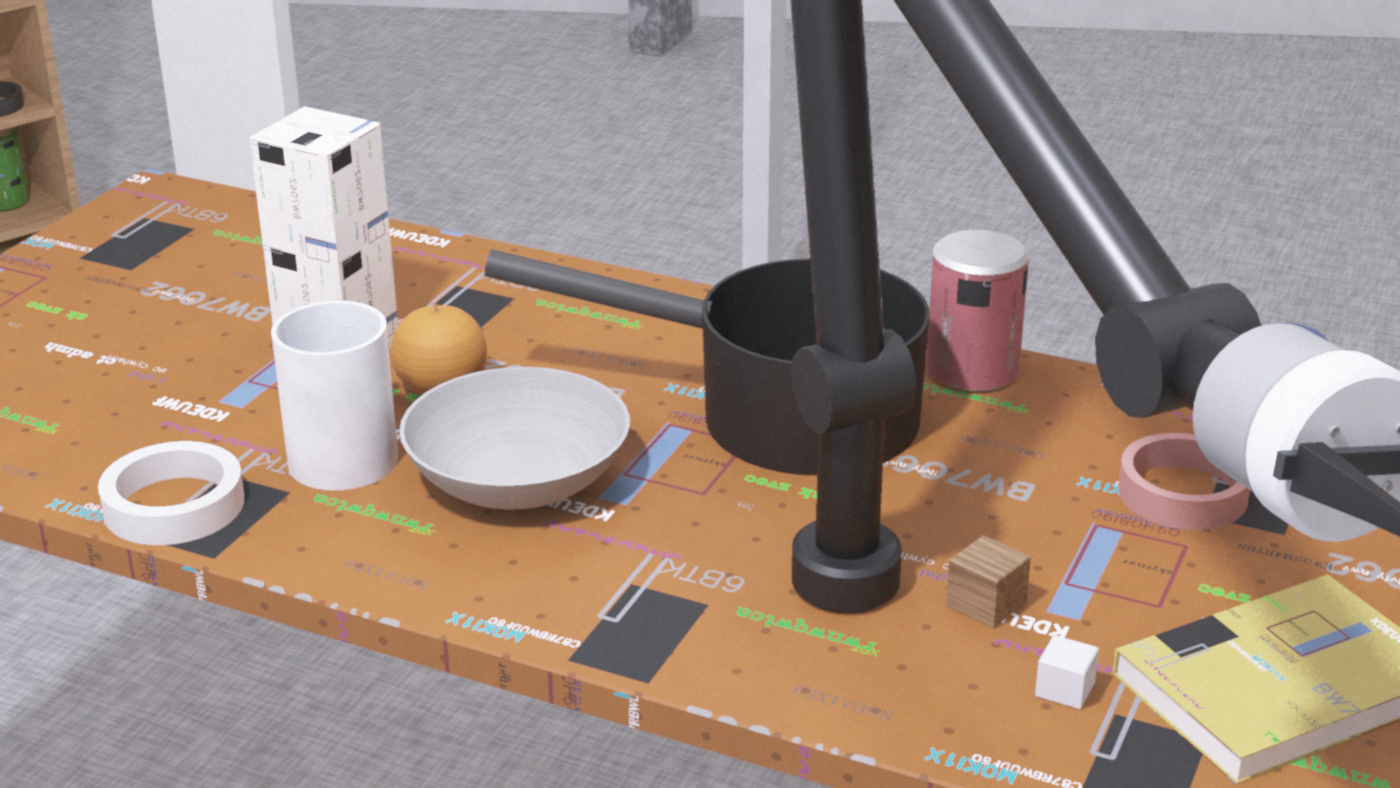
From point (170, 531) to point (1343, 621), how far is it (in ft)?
2.598

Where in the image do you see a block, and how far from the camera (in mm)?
[1066, 672], 1257 mm

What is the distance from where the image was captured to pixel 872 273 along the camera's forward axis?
1.264m

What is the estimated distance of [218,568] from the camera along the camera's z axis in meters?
1.401

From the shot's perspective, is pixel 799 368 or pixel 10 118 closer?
pixel 799 368

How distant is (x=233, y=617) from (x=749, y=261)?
942 mm

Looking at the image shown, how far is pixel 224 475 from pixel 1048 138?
691 mm

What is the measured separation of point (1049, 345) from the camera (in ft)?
10.556

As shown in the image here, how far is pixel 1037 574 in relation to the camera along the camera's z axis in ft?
4.565

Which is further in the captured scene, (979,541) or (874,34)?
(874,34)

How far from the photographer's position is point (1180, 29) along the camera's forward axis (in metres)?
4.434

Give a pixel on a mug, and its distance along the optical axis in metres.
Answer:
(335, 394), 1.446 metres

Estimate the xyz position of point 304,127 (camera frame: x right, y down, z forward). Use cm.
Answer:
(-30.5, -20.5, 157.2)

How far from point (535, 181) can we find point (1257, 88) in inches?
59.22

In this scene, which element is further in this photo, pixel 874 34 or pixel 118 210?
pixel 874 34

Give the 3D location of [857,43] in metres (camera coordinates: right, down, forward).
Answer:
(0.094, -0.209, 1.217)

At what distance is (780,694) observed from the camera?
1.281m

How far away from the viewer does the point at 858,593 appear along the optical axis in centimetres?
134.2

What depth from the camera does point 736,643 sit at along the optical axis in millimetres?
1326
